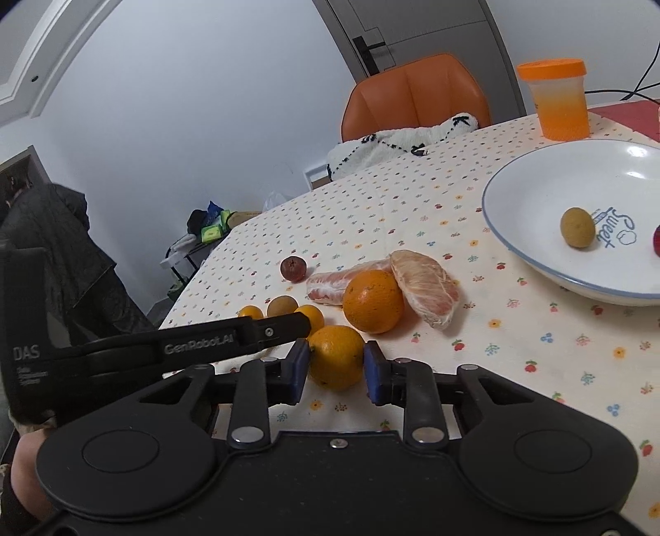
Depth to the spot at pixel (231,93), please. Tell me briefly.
It's roughly 146.9 centimeters from the lens.
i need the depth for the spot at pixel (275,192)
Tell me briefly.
The spot at pixel (275,192) sits about 180.1 centimeters away.
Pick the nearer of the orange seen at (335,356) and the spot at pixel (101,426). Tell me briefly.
The closer one is the spot at pixel (101,426).
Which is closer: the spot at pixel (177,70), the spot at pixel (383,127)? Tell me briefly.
The spot at pixel (383,127) is closest.
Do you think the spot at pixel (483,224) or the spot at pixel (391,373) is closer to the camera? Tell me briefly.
The spot at pixel (391,373) sits closer.
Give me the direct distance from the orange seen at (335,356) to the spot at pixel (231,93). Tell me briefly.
Best guess: 180.6 centimeters.
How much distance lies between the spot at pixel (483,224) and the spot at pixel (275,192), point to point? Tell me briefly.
~169.8 centimeters
